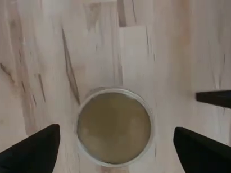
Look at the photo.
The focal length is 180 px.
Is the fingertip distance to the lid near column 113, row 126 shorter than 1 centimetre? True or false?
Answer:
false
